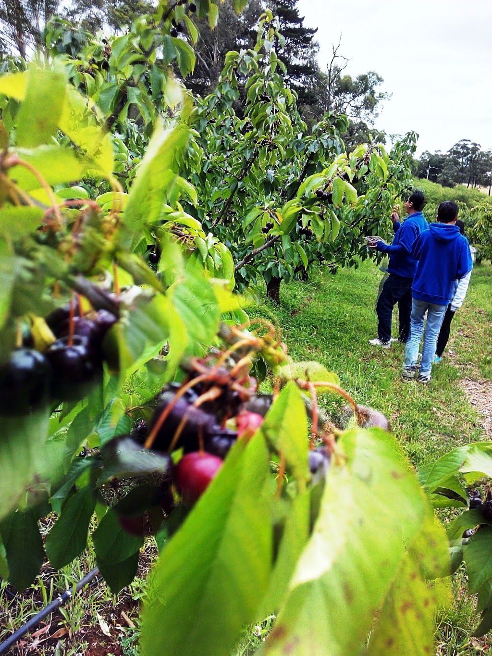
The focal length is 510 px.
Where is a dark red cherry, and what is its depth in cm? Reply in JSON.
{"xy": [174, 420], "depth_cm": 19.2}
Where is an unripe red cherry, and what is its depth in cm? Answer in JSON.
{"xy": [195, 474], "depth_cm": 18.6}
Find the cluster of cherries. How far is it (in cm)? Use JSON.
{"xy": [199, 442], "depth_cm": 19.0}
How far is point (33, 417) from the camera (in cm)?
18.7
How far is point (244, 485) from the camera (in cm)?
15.6
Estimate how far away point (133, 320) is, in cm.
17.6
